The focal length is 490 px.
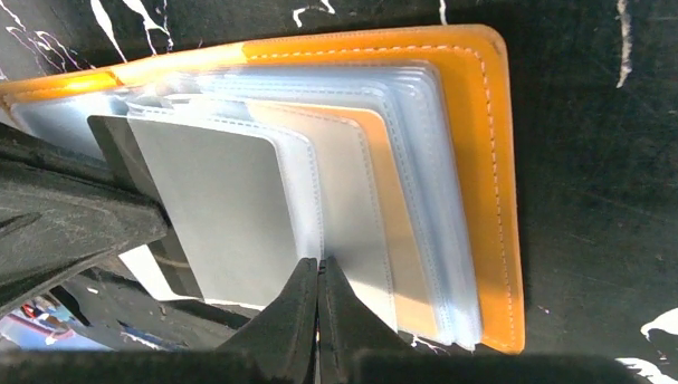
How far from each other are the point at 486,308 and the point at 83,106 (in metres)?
0.125

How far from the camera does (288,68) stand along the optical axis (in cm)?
10.5

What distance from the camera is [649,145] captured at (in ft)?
0.301

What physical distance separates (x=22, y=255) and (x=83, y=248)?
0.63 inches

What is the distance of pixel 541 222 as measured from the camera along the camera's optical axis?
0.116 metres

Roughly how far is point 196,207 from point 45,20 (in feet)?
0.222

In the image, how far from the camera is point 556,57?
0.285 feet

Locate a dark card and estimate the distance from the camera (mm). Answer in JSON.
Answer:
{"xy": [113, 136], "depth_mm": 135}

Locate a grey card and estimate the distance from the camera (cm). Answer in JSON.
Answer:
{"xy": [220, 211], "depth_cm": 14.2}

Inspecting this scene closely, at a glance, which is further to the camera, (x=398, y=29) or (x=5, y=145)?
(x=5, y=145)

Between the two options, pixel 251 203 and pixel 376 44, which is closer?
pixel 376 44

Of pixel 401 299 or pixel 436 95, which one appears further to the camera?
pixel 401 299

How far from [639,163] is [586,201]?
0.046 ft

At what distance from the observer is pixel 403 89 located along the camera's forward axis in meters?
0.091

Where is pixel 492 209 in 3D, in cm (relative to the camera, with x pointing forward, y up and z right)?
(10.8, -0.4, 3.4)

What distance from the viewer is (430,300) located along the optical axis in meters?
0.133

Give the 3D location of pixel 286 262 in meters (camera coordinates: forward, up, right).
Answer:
(0.150, -0.022, -0.016)

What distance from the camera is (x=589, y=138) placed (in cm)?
9.6

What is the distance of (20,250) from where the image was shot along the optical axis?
13.6cm

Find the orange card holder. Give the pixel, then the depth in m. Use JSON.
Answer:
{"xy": [492, 154], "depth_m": 0.098}
